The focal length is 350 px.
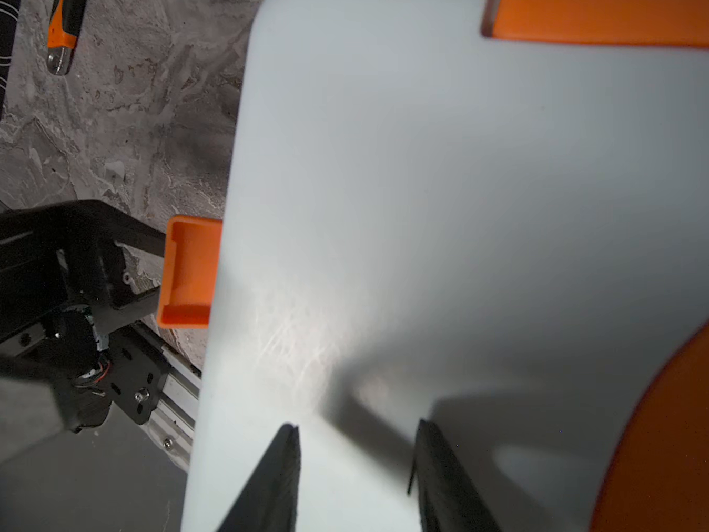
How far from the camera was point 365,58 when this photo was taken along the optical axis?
0.089 meters

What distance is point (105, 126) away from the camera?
34.0 centimetres

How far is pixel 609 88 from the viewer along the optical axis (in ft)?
0.231

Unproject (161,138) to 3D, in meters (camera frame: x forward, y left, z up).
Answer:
(0.317, 0.174, 0.108)

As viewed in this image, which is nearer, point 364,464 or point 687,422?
point 687,422

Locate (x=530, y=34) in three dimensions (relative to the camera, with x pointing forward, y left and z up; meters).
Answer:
(0.075, -0.039, 0.048)

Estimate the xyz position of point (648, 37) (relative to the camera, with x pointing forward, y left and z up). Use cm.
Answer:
(6.7, -5.9, 4.3)

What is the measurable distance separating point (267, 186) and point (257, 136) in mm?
14

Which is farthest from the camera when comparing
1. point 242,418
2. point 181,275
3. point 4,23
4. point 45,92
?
point 4,23

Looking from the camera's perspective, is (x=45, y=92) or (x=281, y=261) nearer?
(x=281, y=261)

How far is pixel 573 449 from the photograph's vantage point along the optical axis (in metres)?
0.081

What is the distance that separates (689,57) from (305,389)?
0.115m

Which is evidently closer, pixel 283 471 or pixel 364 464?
pixel 283 471

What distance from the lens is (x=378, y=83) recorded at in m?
0.089

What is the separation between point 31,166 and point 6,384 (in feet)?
1.364

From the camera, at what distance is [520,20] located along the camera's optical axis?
75 mm

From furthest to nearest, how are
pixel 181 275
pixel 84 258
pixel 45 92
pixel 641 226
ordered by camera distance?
1. pixel 45 92
2. pixel 84 258
3. pixel 181 275
4. pixel 641 226

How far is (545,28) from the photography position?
0.073m

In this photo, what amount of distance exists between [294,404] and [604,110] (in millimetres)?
105

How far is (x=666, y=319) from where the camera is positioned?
0.073m

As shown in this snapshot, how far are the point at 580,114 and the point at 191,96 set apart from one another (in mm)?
312

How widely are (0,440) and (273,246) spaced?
0.085m

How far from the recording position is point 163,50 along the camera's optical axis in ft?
0.998
